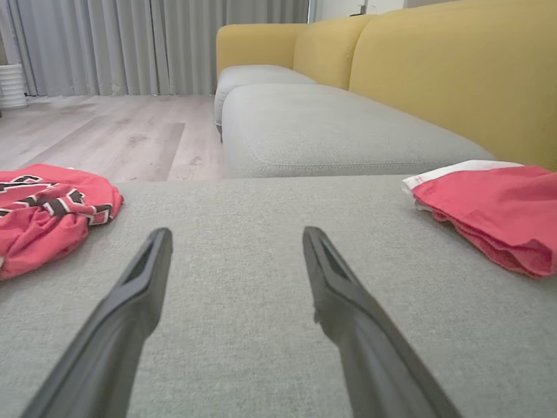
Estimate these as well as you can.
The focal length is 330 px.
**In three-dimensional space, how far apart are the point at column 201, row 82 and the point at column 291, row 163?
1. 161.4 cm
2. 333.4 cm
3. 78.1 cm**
2

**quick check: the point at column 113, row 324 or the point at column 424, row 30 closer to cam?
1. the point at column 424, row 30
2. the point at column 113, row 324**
2

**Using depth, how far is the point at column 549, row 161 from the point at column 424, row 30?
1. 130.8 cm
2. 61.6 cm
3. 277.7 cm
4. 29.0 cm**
2

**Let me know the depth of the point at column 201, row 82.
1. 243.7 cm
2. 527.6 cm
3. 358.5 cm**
3

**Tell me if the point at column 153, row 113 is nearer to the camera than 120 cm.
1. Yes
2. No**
2

